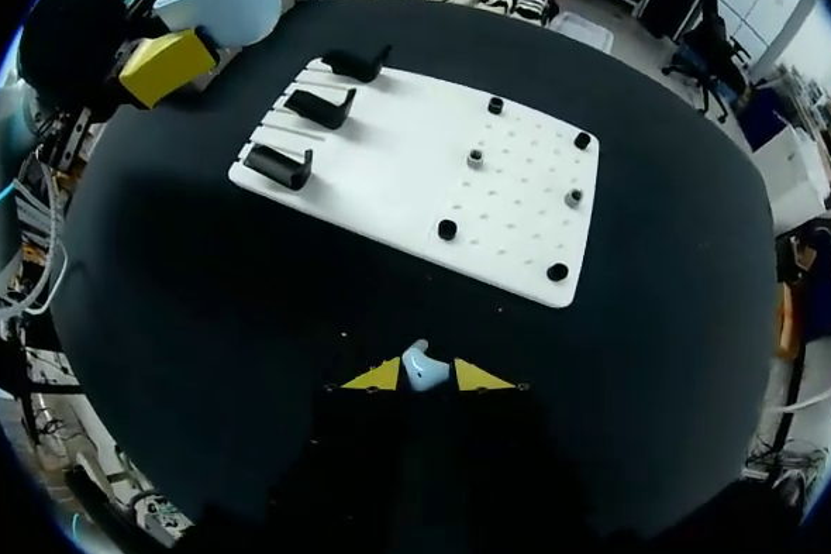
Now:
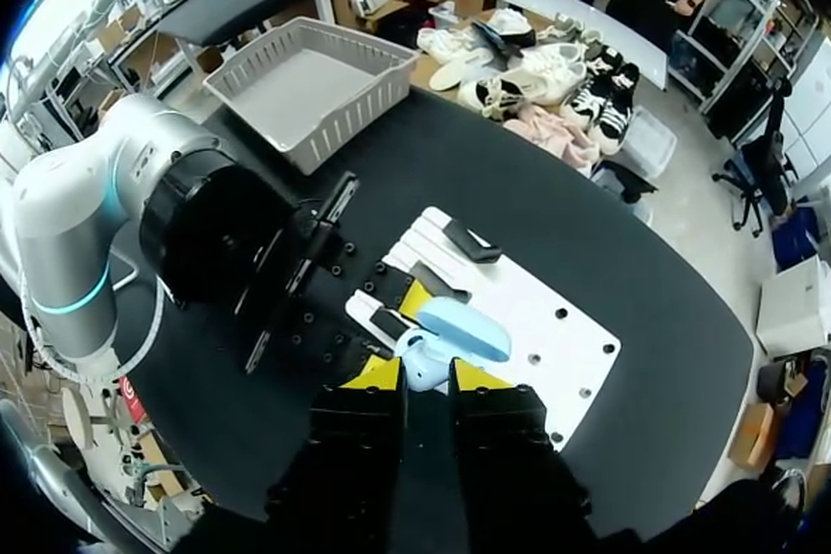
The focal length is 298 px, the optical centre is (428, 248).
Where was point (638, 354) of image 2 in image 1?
[623, 150]
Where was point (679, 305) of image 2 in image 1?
[653, 107]
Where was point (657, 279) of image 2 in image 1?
[612, 81]
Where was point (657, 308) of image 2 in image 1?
[625, 106]
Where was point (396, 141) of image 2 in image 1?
[283, 35]
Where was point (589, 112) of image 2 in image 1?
[502, 3]
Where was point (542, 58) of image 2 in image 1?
out of view
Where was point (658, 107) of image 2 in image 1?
[588, 14]
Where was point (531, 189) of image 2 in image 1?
[428, 25]
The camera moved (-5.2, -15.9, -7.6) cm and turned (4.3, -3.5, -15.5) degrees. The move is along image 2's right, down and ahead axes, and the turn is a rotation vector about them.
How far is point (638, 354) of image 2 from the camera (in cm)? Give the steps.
In image 1: (623, 150)
Lens distortion: too large to triangulate
Estimated depth ~ 30.2 cm
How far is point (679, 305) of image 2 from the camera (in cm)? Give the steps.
In image 1: (653, 107)
Lens distortion: too large to triangulate
Estimated depth ~ 32.4 cm
